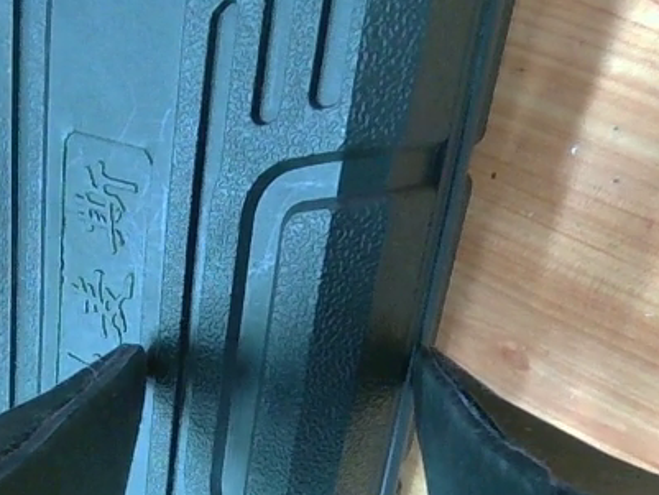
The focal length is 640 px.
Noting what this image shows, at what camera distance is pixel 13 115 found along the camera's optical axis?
15.6cm

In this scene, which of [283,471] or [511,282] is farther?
[511,282]

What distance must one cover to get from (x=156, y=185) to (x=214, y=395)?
0.156 feet

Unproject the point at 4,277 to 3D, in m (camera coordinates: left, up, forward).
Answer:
(0.087, -0.008, 0.167)

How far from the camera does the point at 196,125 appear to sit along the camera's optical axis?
12.8 centimetres

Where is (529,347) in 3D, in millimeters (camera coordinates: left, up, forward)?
(-54, -27, 172)

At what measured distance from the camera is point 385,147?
116 mm

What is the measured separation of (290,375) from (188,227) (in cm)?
3.8

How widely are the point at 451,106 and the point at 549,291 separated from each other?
0.218 feet

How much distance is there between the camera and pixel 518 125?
16.5 centimetres

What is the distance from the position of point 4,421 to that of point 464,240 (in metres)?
0.122

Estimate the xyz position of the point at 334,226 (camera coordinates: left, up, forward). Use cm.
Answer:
(-0.1, 0.4, 11.8)

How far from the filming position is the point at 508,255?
0.561 ft

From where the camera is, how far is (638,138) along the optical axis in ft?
0.500

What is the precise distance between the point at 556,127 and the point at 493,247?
34mm

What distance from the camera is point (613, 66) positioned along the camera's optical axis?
6.00 inches

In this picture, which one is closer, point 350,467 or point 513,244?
point 350,467

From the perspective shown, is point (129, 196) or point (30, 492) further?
point (129, 196)

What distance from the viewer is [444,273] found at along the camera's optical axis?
0.146 metres

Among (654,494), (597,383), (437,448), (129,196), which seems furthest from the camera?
(597,383)

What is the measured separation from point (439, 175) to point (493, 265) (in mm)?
52

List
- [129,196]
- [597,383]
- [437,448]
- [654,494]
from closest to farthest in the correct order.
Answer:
[654,494] → [437,448] → [129,196] → [597,383]

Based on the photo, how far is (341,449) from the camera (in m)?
0.132
